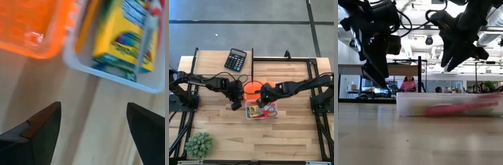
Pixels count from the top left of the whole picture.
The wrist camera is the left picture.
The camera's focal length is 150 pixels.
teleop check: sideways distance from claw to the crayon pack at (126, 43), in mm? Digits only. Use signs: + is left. -39
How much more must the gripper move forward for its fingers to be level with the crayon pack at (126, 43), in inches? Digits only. 3
